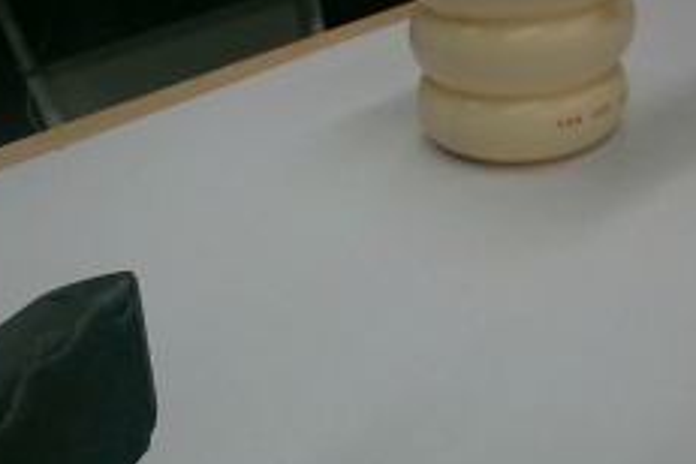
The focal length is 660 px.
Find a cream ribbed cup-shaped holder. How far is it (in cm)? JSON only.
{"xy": [522, 34], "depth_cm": 27.1}
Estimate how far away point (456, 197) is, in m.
0.298
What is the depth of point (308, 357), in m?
0.227
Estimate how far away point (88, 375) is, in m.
0.078
